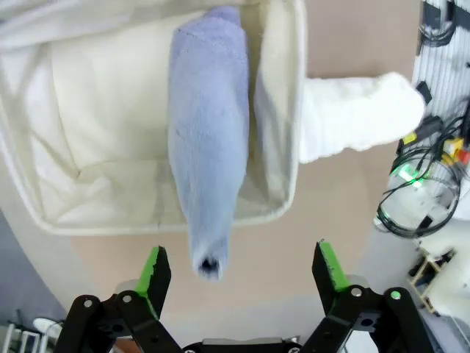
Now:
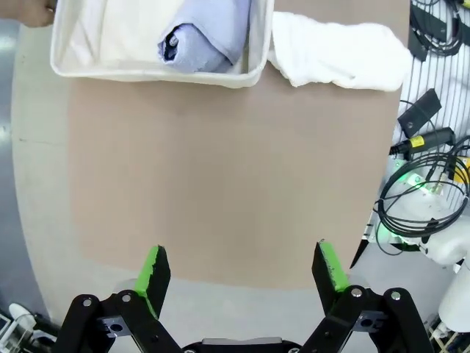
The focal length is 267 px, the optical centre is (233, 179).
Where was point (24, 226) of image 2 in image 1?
[24, 250]
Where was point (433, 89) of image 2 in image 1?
[424, 82]
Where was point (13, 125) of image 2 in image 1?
out of view
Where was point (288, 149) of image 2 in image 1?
[296, 202]
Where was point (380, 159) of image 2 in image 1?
[380, 186]
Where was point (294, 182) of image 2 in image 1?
[303, 224]
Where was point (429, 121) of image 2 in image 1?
hidden
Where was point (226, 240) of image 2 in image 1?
[247, 278]
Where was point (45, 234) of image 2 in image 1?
[46, 251]
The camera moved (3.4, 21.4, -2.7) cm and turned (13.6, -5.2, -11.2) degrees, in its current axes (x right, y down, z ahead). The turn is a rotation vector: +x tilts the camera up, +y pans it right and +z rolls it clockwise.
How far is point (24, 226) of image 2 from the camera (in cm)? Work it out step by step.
Match in image 1: (24, 250)
Lens distortion: too large to triangulate
Depth ~ 145.7 cm
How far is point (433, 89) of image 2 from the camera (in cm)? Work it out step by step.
Match in image 1: (424, 82)
Lens distortion: too large to triangulate
Depth ~ 52.3 cm
